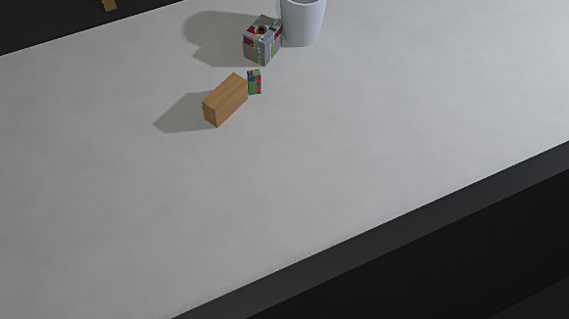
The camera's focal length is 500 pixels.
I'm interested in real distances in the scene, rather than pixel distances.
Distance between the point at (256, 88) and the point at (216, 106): 9.9 cm
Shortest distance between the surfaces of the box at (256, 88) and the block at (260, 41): 5.1 cm
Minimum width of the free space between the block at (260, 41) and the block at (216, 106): 7.8 cm
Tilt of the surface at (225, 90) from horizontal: 1 degree
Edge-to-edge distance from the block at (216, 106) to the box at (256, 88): 0.8 cm
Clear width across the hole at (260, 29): 2.3 cm
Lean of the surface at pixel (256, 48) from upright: 0 degrees
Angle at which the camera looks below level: 59 degrees
